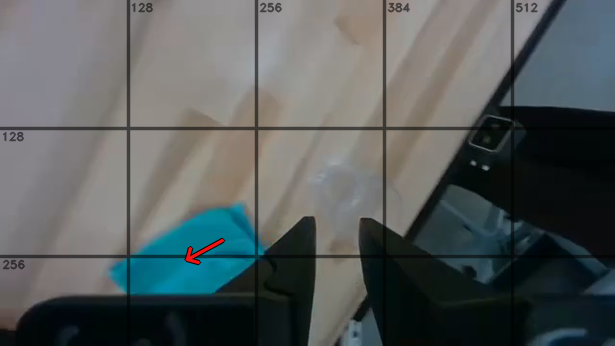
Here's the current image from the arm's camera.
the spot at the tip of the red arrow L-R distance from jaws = left: 14.2 cm
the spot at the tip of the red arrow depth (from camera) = 33.3 cm
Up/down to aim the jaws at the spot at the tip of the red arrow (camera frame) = down
